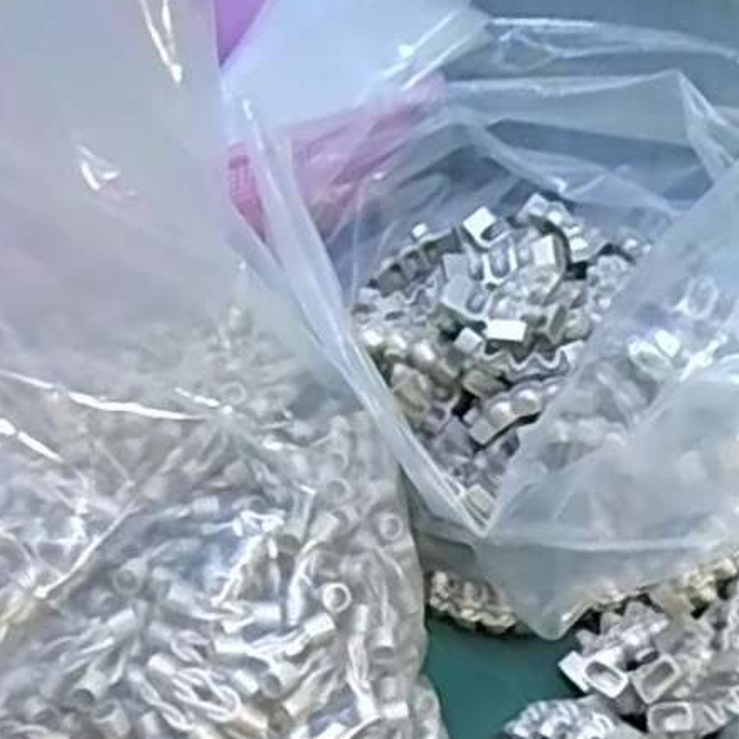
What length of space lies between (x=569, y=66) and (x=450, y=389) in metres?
0.17

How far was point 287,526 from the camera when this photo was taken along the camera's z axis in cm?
33.1

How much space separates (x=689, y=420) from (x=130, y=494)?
174 millimetres

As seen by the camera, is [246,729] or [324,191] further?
[324,191]

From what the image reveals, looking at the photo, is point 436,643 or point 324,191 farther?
point 324,191

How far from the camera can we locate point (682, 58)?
471mm

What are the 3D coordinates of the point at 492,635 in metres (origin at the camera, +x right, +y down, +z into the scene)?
(0.044, 0.094, 0.392)

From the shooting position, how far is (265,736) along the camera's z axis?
1.006ft

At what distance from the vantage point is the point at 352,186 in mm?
537

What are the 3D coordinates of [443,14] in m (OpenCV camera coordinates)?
(0.039, -0.184, 0.589)

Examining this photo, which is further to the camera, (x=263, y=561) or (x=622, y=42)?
(x=622, y=42)

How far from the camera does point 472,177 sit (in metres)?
0.57

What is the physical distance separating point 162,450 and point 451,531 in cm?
10.3

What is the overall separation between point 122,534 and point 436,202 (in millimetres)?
288

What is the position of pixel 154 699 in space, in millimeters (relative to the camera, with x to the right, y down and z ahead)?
(-59, 90, 303)

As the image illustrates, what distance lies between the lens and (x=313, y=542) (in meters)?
0.33

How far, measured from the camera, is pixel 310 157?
52.3cm

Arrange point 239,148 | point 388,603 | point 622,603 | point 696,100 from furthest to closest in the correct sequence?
point 239,148 → point 696,100 → point 622,603 → point 388,603

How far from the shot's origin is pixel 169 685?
0.993 ft

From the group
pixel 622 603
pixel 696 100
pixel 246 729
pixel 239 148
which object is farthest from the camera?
pixel 239 148

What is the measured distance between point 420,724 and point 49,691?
0.351ft

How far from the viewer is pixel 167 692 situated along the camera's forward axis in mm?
303

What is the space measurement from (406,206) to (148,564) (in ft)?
0.94
